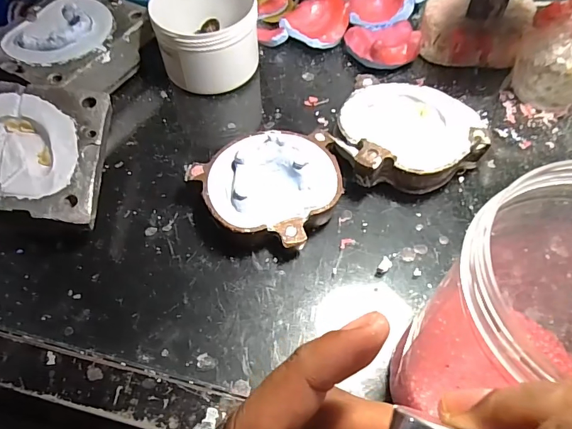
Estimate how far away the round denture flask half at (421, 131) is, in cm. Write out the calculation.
Edges: (333, 138), (490, 138)
Physical size ~ 12.5 cm
Apparent size = 490 - 333 = 157 px
Focal length ~ 420 px
Distance from the camera = focal length * physical size / apparent size = 420 * 12.5 / 157 = 33.4 cm
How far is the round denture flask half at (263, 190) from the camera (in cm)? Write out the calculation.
Edges: (184, 179), (342, 179)
Physical size ~ 11.9 cm
Apparent size = 342 - 184 = 158 px
Distance from the camera = focal length * physical size / apparent size = 420 * 11.9 / 158 = 31.6 cm
